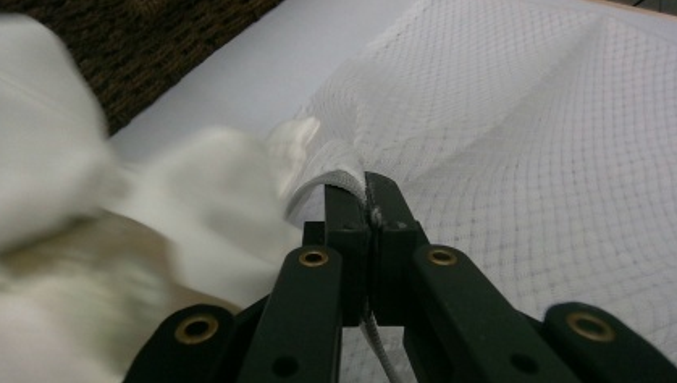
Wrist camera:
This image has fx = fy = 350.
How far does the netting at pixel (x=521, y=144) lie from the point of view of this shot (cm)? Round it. 22 cm
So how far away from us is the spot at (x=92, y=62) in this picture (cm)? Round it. 24 cm
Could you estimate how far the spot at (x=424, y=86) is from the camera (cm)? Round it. 25 cm
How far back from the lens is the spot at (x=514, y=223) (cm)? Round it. 19 cm
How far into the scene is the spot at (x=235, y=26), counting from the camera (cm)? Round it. 32 cm
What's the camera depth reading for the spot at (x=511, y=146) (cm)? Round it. 22 cm
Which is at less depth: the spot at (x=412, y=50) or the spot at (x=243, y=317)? The spot at (x=243, y=317)
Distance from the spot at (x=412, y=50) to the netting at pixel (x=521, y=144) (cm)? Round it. 11 cm
